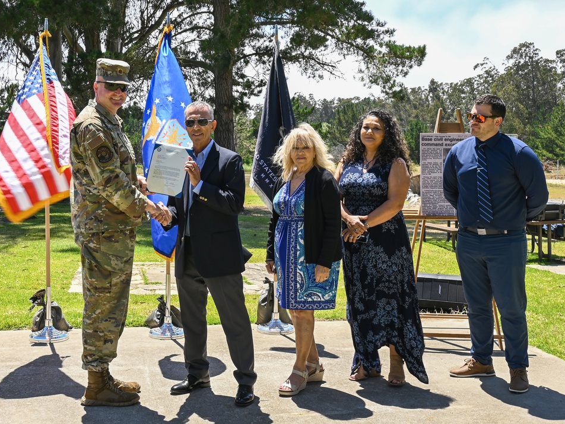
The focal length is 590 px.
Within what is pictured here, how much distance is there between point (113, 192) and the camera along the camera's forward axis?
3.82m

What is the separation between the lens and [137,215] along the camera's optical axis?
3.99m

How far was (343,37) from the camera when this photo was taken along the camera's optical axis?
17.1 meters

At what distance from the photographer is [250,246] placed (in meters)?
13.0

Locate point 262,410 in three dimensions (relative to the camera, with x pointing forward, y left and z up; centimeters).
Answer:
(397, 13, -133)

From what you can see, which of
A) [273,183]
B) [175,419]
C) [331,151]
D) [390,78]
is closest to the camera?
[175,419]

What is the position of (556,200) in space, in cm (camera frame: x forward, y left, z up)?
(2636, -1226, 52)

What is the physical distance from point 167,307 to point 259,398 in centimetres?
189

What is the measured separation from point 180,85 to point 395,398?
3.54m

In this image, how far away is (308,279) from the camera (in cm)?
431

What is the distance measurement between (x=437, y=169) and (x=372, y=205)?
1524 millimetres

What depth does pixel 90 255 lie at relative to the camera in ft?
12.9

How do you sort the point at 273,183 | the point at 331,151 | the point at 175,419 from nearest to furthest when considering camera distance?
the point at 175,419 < the point at 273,183 < the point at 331,151

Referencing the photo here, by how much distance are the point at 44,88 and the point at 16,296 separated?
3.14 m

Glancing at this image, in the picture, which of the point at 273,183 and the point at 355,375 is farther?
the point at 273,183

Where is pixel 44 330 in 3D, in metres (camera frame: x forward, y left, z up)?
(5.44, 2.18, -1.09)

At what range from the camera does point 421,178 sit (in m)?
5.78

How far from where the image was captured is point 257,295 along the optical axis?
801 cm

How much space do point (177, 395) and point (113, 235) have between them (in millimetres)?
1235

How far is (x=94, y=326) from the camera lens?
3.96 m

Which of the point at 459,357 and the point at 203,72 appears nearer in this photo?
the point at 459,357

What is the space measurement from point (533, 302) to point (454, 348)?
8.70ft
